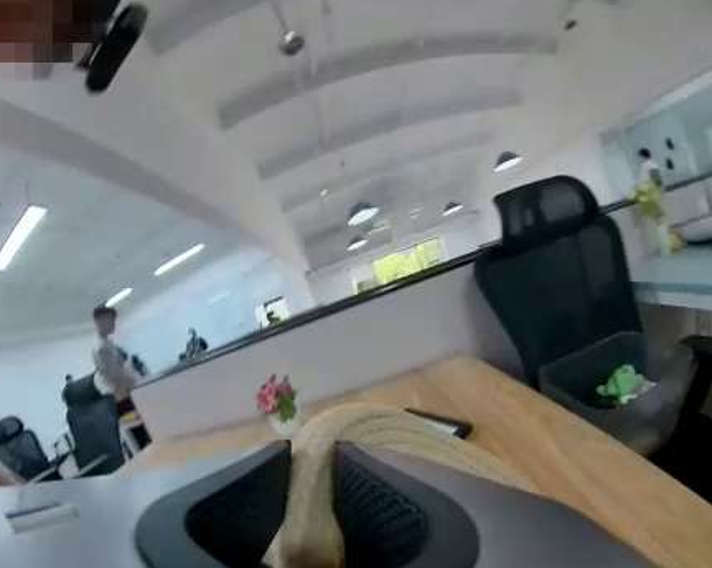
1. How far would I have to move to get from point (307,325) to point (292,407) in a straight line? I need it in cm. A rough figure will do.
28
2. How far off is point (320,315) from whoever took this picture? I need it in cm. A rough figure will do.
75
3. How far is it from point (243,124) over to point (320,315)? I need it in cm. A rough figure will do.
357
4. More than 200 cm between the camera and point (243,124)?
yes
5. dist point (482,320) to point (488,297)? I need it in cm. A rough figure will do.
12
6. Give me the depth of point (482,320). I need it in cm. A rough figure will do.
76
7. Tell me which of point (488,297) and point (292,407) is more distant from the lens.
point (488,297)
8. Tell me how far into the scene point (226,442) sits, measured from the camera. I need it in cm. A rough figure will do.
58
